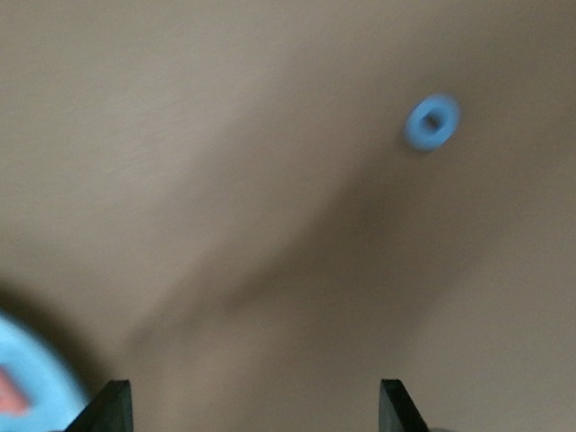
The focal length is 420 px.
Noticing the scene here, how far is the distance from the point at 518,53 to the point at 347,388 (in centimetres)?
21.3

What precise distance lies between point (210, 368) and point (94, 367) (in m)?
0.067

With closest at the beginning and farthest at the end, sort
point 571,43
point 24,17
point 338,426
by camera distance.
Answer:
point 24,17
point 571,43
point 338,426

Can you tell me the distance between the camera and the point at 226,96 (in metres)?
0.217

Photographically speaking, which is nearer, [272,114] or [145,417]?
[272,114]

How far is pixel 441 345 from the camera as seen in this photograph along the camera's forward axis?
0.254 meters

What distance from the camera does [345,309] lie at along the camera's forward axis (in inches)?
9.62

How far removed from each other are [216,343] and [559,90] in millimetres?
238

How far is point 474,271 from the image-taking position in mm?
247

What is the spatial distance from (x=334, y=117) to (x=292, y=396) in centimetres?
16.6

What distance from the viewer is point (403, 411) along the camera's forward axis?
0.123 m

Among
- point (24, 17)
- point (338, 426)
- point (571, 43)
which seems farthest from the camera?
point (338, 426)

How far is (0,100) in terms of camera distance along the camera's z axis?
0.208m

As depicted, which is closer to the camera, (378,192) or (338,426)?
(378,192)

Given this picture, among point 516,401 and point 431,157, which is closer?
point 431,157

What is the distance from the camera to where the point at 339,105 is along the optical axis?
0.730ft

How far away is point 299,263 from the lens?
0.777ft

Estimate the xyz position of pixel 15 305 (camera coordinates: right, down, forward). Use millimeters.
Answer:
(-151, 50, 227)

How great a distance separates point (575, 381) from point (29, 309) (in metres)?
0.337

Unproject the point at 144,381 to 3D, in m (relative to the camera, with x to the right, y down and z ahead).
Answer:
(-0.085, 0.098, 0.242)

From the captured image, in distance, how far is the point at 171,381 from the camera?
0.244 meters

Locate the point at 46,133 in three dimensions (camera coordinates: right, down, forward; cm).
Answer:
(-12.4, -4.2, 21.3)

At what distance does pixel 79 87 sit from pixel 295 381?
0.662ft
